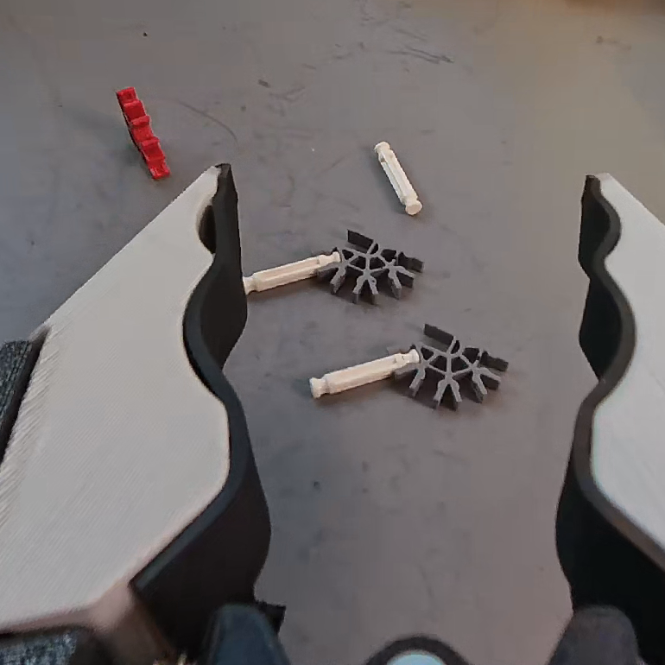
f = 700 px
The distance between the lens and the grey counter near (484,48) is 11.5 in.
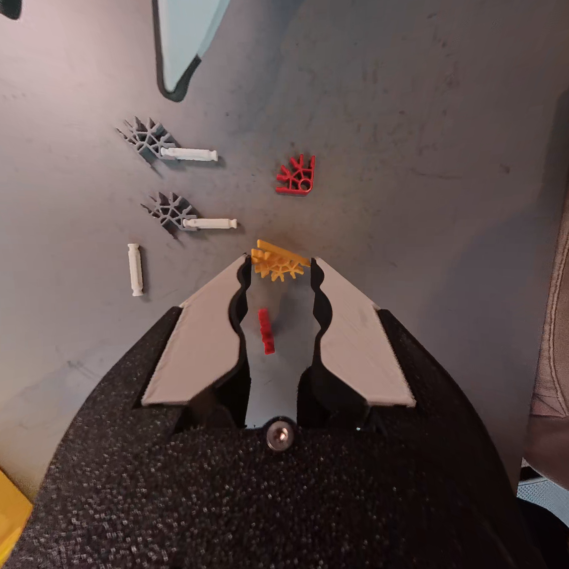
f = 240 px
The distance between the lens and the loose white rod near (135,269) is 5.9 in.
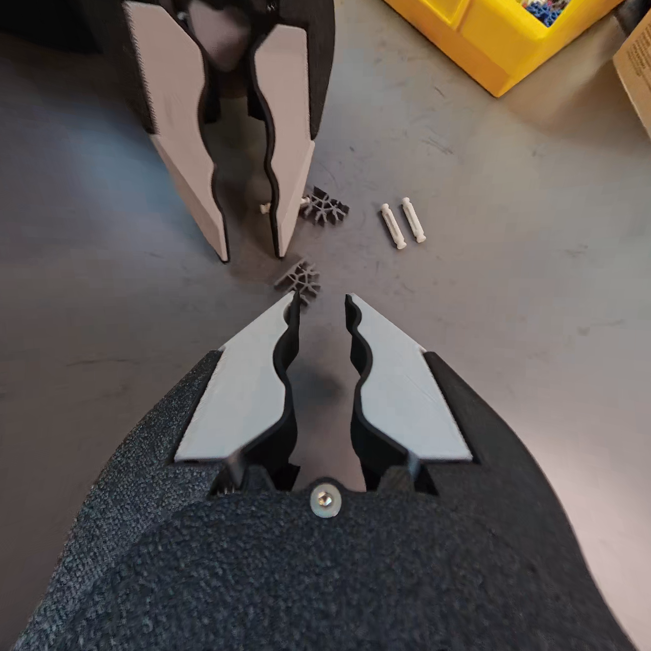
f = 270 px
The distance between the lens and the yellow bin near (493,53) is 8.1 in.
